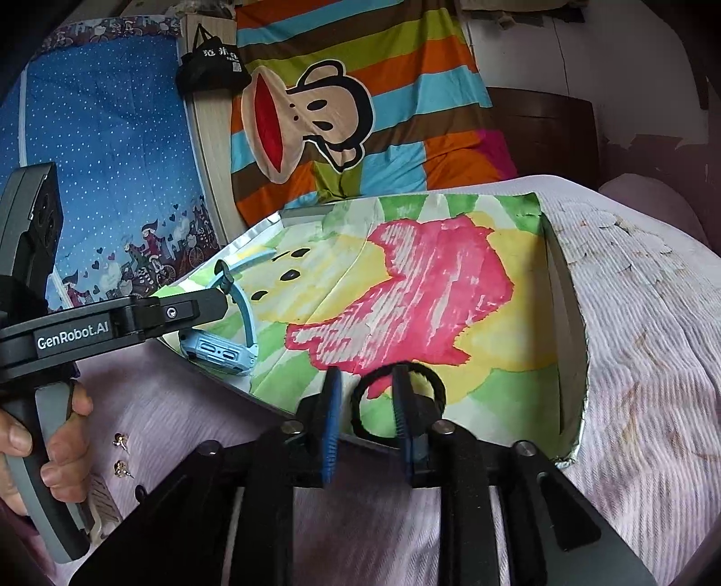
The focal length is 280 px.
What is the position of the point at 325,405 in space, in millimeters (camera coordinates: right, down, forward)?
(-13, 37, 95)

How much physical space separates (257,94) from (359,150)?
24.78 inches

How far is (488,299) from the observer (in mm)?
189

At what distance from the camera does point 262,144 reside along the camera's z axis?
1096 millimetres

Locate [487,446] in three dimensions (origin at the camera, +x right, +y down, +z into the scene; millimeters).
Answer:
(41, 46, 75)

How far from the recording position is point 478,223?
24.3 cm

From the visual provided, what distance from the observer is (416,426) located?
8.3 centimetres

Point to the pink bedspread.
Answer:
[653, 338]

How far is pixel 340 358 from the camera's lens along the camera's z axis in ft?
0.583

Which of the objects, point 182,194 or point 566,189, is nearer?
point 566,189

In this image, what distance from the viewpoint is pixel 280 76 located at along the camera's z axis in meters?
1.025

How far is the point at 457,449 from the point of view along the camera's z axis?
6.8 cm

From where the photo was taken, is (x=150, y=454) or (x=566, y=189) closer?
(x=150, y=454)

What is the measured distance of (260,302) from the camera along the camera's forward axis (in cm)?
25.1

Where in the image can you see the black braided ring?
(435, 382)

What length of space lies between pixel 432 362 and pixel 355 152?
3.997 ft

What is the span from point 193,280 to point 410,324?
244 mm

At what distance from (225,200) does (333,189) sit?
1.790 ft

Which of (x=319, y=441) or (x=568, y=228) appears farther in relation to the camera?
(x=568, y=228)

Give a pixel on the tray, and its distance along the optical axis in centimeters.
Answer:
(566, 325), 13.2 centimeters
